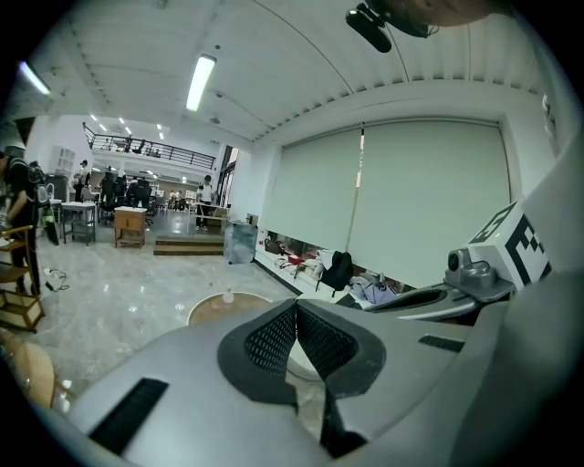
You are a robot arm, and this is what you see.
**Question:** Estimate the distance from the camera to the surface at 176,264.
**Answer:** 1.9 m.

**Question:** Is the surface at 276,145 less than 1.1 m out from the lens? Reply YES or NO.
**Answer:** NO.

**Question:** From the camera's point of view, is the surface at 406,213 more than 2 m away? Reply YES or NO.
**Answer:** NO.

